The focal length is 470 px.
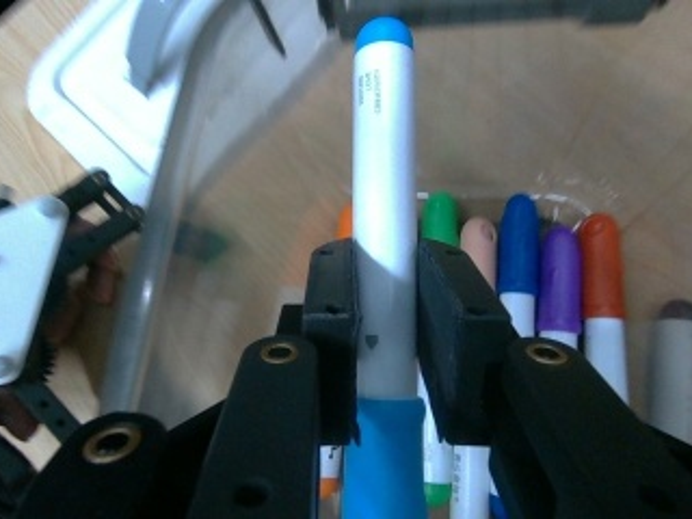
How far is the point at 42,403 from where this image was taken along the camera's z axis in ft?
0.617

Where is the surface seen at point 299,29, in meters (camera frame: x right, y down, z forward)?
(-0.015, -0.074, 0.151)

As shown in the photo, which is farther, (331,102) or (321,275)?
(331,102)

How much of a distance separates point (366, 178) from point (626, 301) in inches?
6.42

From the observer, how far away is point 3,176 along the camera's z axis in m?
0.316

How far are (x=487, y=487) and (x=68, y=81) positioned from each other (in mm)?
356

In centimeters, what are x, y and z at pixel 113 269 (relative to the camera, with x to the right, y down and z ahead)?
(-12.5, 0.5, 24.9)

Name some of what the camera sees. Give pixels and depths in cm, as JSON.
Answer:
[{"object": "blue-capped marker", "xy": [383, 204], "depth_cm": 10.1}]

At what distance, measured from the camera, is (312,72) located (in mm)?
281

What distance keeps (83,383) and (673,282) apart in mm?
299

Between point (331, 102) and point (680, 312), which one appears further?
point (331, 102)

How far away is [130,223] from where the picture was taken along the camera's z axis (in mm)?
226

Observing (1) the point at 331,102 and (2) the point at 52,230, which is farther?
(1) the point at 331,102

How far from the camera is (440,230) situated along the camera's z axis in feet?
0.705

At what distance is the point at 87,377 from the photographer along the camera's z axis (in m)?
0.256

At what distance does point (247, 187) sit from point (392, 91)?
0.570ft

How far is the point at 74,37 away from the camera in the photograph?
33.1 cm

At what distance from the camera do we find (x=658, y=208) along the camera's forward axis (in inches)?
8.58
